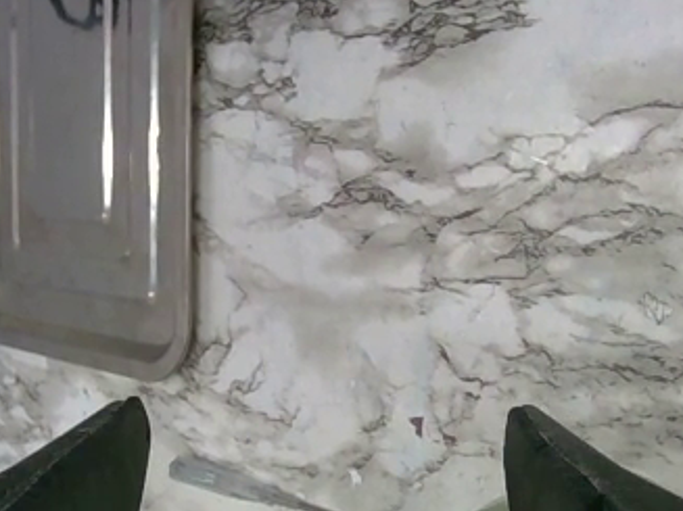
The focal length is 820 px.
Would moving the gripper 0.21 meters in its pointing direction leave it still before the shiny metal tray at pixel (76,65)? Answer yes or no. -> yes
Find the left/right offset of the shiny metal tray relative to the tips of the gripper. -> Compared with the fingertips, the shiny metal tray sits off to the side by 0.161 meters to the left.
